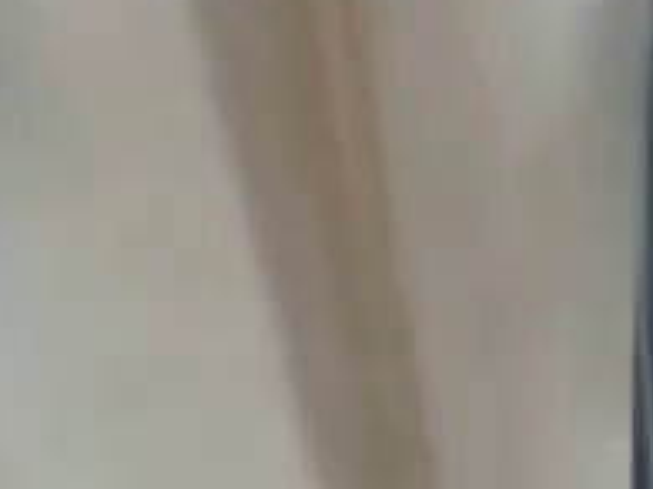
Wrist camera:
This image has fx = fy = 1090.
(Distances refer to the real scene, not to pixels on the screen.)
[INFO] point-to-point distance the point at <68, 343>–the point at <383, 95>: 59 millimeters.
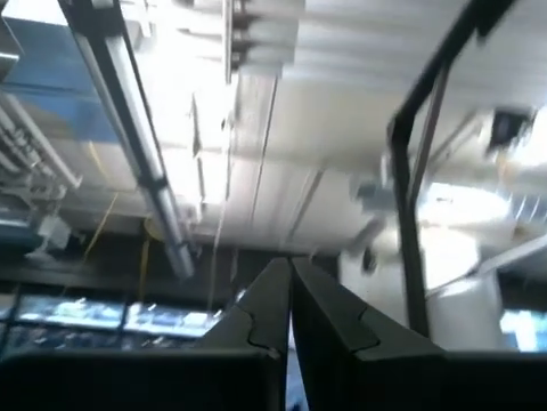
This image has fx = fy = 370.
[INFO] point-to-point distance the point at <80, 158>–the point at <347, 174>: 2362 millimeters.
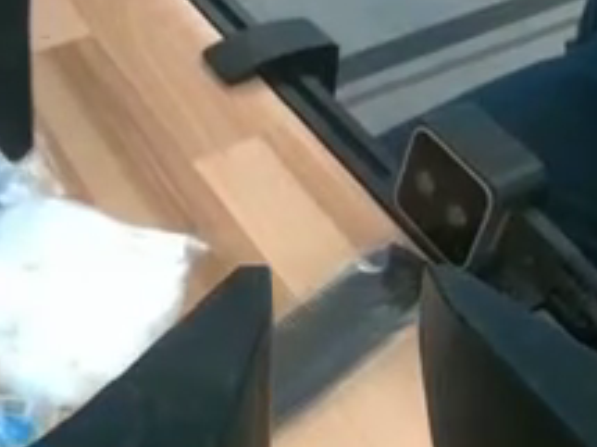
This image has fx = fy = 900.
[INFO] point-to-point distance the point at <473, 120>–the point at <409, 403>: 103 millimeters.
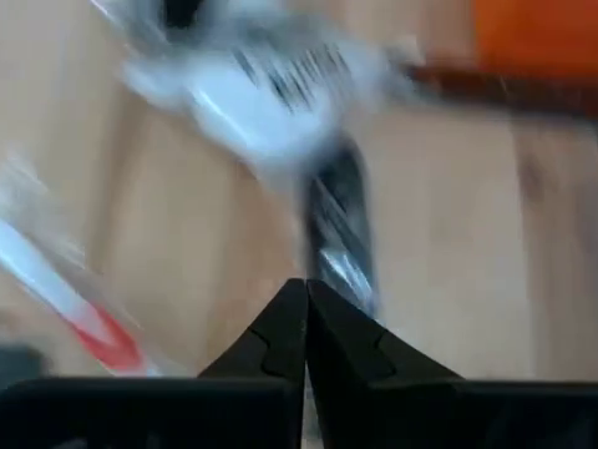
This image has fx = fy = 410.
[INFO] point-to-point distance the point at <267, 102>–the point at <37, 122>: 103 millimeters.
